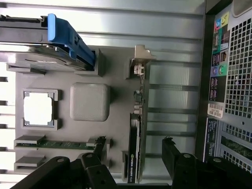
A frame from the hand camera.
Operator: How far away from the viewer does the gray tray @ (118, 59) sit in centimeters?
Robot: 25.3
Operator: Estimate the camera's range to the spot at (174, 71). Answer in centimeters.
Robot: 25.8
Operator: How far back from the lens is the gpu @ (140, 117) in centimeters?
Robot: 18.1
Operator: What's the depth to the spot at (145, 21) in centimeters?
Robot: 25.3
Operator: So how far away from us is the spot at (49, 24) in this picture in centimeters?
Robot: 9.2
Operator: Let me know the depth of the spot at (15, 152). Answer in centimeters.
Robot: 26.1
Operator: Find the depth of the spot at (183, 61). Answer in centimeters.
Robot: 25.6
